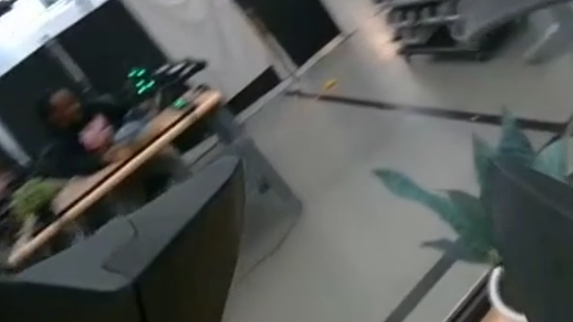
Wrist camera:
(1) What's the left-right, up-down, front-back correction to get the jaws on the plant located at <463, 211> in mm? Format: JSON Count left and down and forward as positive.
Solution: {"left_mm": -114, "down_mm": 192, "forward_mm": 284}
